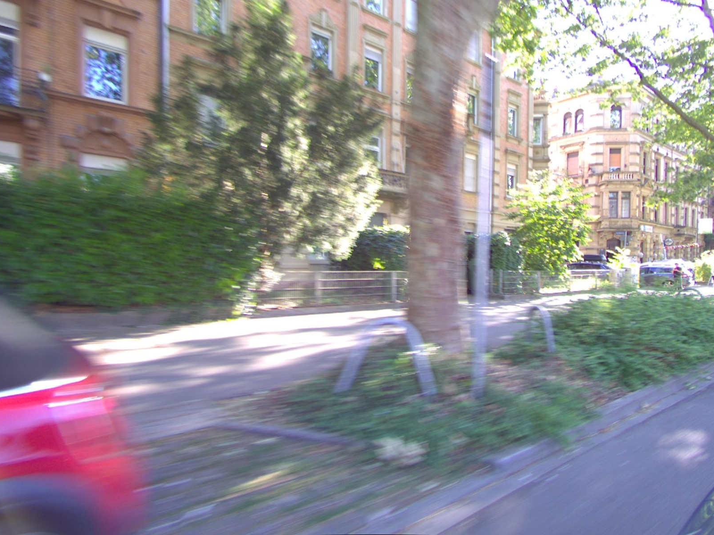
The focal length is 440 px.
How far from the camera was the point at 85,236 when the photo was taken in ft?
25.6

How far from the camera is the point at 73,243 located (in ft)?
25.2

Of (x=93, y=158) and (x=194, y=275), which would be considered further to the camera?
(x=93, y=158)

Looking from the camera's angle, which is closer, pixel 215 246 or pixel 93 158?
pixel 215 246

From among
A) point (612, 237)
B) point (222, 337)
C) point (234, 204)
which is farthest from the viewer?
point (612, 237)

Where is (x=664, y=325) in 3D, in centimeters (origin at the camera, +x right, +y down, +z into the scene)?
(428, 78, 600)

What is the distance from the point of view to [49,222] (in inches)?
294

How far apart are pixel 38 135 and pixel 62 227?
23.1 ft

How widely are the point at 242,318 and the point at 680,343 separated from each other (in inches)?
303

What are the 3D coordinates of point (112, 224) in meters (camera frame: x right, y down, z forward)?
(-4.29, -0.73, 7.95)

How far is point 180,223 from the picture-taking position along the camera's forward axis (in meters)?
8.71

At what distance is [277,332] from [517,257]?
11551mm

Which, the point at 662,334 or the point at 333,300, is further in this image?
the point at 333,300

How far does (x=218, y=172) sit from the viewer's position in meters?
8.85

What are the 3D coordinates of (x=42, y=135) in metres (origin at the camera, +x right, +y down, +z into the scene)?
(-8.74, -3.53, 12.67)

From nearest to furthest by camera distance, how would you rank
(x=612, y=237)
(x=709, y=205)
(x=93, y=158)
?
(x=93, y=158) < (x=612, y=237) < (x=709, y=205)

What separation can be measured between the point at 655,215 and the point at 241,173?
4186cm

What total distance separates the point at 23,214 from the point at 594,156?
4059 centimetres

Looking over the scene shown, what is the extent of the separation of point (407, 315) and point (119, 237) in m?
5.71

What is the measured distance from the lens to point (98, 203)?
7799mm

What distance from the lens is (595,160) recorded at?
122 feet

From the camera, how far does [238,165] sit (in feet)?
32.5

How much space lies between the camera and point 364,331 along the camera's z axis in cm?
842
